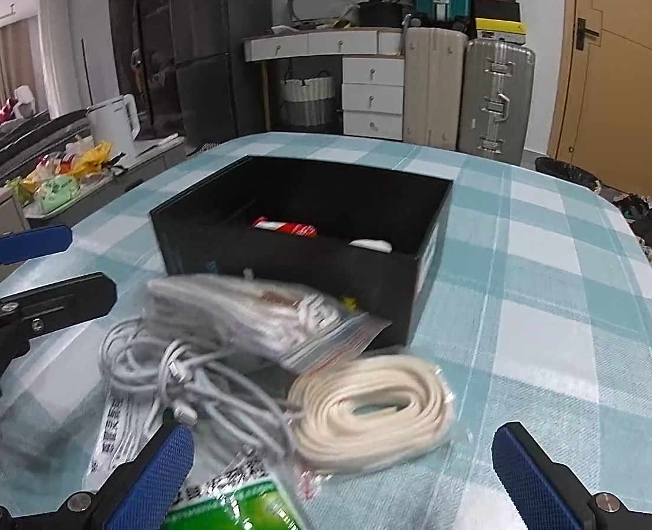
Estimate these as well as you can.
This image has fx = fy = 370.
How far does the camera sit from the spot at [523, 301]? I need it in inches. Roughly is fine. The spot at [523, 301] sits about 10in away.
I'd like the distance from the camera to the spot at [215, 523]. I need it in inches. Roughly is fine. That's 4in.
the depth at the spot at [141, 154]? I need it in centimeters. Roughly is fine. 104cm.
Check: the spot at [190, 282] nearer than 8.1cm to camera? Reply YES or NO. NO
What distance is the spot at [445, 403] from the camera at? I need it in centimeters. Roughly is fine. The depth is 15cm.
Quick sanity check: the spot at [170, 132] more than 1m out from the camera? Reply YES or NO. YES
